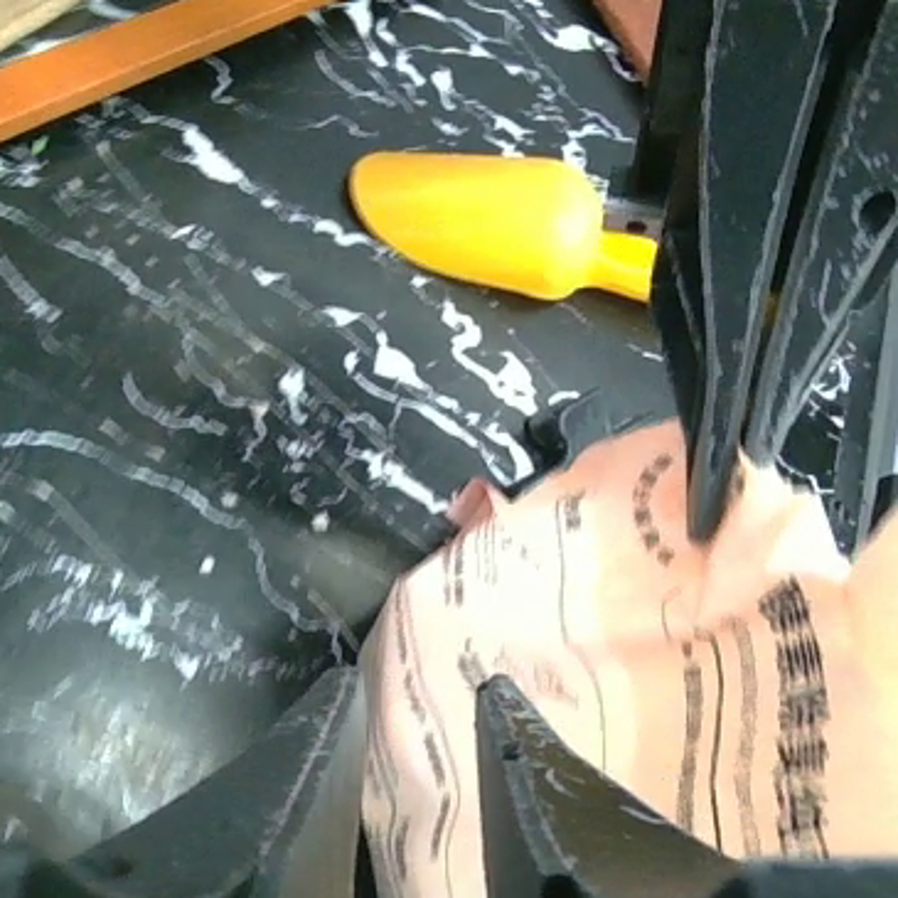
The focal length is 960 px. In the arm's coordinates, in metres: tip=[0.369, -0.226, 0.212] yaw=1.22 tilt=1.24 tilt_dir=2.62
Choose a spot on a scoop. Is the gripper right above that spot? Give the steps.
Scoop: at (510, 225)
Spot straight below the gripper: (149, 804)
Error right in the picture: about 0.120 m
Error up in the picture: about 0.248 m
Picture right, in the arm's axes = (cos(yaw), sin(yaw)) = (cos(1.22), sin(1.22)) = (0.344, 0.939)
Picture up, in the arm's axes = (-sin(yaw), cos(yaw)) = (-0.939, 0.344)
Move = error right * picture right + error up * picture up = 0.120 * (0.344, 0.939) + 0.248 * (-0.939, 0.344) = (-0.192, 0.198) m
Target = tip + move = (0.369, -0.226) + (-0.192, 0.198) = (0.177, -0.028) m
Distance to move = sqrt((-0.192)^2 + 0.198^2) = 0.276 m
Lined up (within 0.02 m)? 0.276 >= 0.02, so no
